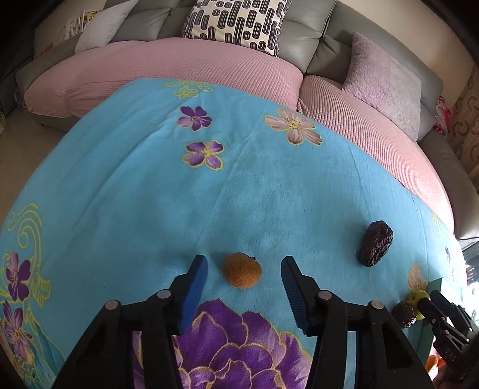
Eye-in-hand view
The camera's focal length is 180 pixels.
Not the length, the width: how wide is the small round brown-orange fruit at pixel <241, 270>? Something like 0.028 meters.
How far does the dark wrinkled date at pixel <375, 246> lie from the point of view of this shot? 0.150 meters, roughly.
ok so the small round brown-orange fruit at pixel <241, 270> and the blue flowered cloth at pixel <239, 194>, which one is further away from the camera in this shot The blue flowered cloth sits farther back.
